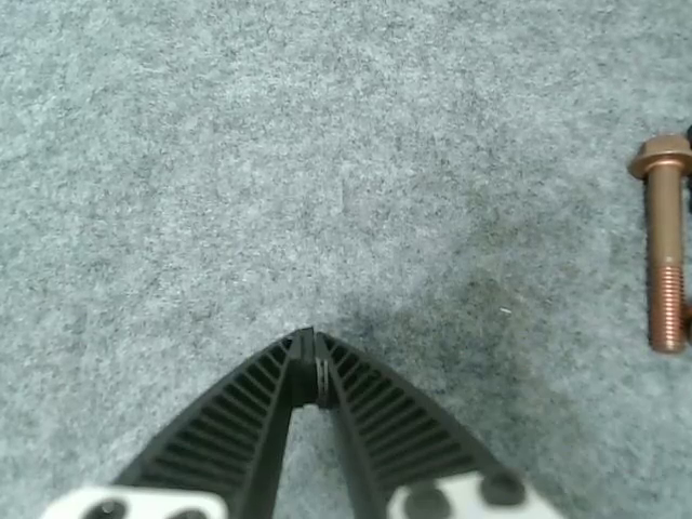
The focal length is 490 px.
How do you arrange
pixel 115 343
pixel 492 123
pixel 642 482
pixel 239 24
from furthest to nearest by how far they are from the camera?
pixel 239 24 > pixel 492 123 > pixel 115 343 > pixel 642 482

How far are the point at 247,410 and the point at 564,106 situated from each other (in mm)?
173

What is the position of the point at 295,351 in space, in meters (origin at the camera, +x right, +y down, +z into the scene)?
(-0.012, 0.023, 0.120)

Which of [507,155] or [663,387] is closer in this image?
[663,387]

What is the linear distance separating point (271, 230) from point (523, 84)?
0.393 ft

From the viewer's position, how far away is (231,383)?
4.18 inches

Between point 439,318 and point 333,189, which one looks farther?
point 333,189

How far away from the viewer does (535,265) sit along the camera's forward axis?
0.17m

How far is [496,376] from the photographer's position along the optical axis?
16.0 cm

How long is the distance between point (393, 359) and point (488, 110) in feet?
0.35

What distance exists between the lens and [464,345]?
16.4 cm

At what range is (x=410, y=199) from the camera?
0.606 feet

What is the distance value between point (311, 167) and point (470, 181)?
62 millimetres

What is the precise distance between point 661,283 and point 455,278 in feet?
0.21

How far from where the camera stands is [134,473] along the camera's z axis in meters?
0.08

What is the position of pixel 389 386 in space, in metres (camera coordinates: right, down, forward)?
(0.010, 0.028, 0.107)

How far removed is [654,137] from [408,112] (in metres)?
0.09

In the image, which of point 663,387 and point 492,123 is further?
point 492,123

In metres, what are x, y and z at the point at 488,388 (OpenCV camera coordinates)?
(0.047, 0.042, 0.159)

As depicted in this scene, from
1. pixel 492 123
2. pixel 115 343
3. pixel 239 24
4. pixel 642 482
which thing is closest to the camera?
pixel 642 482

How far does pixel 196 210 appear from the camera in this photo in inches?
7.38

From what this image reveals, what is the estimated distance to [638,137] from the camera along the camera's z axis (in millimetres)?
190

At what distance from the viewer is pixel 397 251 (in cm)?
17.7
